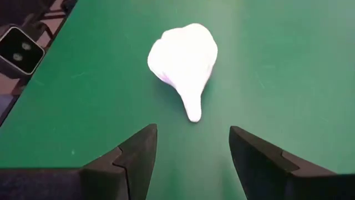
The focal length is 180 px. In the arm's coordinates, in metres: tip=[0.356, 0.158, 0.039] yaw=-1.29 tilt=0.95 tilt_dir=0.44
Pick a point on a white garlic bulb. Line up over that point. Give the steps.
White garlic bulb: pixel (186, 58)
Where the gripper would land: (202, 150)
Offset right in the picture ≈ -0.004 m
Offset up in the picture ≈ 0.059 m
Picture right, in the arm's axes = (cos(yaw), sin(yaw)) = (cos(-1.29), sin(-1.29)) = (0.277, -0.961)
Picture up, in the arm's axes = (-sin(yaw), cos(yaw)) = (0.961, 0.277)
Move = offset right × picture right + offset up × picture up = -0.004 × (0.277, -0.961) + 0.059 × (0.961, 0.277) = (0.056, 0.020) m
Target = tip + move = (0.356, 0.158) + (0.056, 0.020) = (0.412, 0.178) m
Distance to move = √(0.056² + 0.020²) = 0.059 m
Lined up already (within 0.02 m)? 0.059 ≥ 0.02, so no
